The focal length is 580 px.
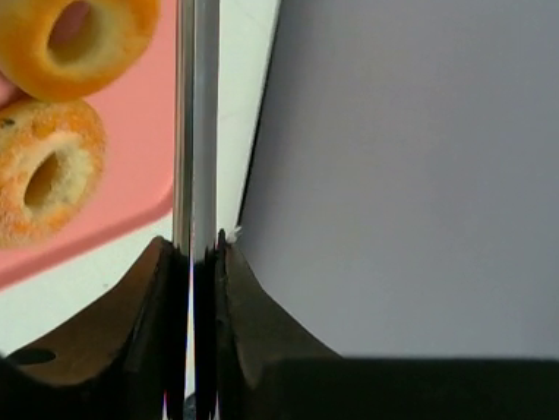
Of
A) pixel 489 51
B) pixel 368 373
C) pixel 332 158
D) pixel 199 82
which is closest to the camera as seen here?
pixel 368 373

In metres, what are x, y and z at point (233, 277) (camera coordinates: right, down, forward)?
(-0.009, 0.013, 0.113)

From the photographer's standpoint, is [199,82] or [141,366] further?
[199,82]

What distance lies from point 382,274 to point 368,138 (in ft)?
0.413

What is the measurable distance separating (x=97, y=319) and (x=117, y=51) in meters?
0.229

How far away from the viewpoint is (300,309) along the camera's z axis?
600 mm

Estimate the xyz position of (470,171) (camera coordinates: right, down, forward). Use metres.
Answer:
(0.150, -0.031, 0.471)

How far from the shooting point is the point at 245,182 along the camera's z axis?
0.575 m

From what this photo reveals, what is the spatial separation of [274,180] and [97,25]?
0.331 meters

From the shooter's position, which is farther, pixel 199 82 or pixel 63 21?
pixel 63 21

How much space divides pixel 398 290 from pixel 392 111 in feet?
0.530

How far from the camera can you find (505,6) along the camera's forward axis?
42.7cm

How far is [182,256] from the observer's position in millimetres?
127

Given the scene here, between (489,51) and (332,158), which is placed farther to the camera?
(332,158)

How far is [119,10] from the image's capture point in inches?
10.73

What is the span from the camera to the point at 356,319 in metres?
0.567

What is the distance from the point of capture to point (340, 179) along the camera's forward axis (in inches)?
21.60

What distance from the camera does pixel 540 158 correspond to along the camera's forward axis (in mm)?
439

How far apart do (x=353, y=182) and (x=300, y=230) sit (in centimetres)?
7.9

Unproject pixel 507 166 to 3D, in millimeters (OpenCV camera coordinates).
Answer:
(172, -34, 454)

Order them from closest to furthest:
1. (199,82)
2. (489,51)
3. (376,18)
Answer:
1. (199,82)
2. (489,51)
3. (376,18)

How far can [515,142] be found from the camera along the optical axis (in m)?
0.446

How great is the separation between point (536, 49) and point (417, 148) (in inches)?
4.56
